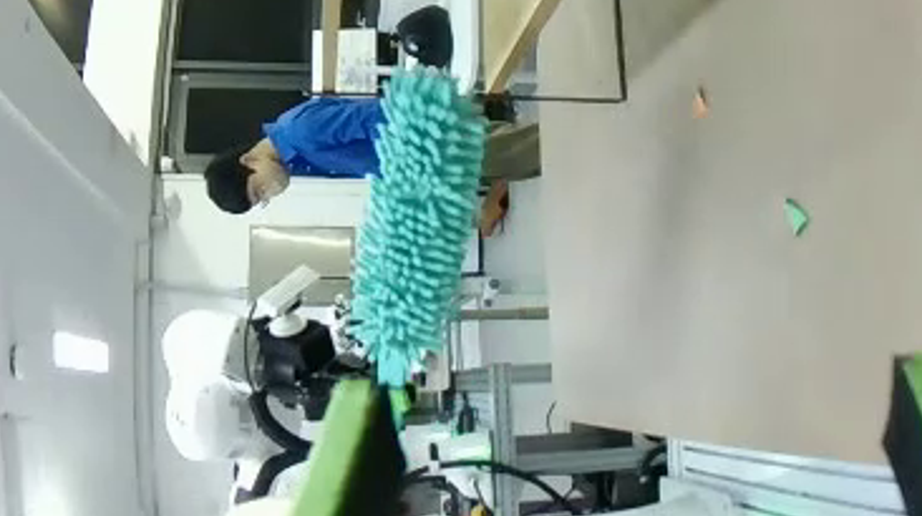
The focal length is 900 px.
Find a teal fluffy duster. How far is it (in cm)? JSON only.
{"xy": [416, 232], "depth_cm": 78.0}
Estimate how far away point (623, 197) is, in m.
1.037
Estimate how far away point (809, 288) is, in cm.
63.9
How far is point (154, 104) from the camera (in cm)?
489.8
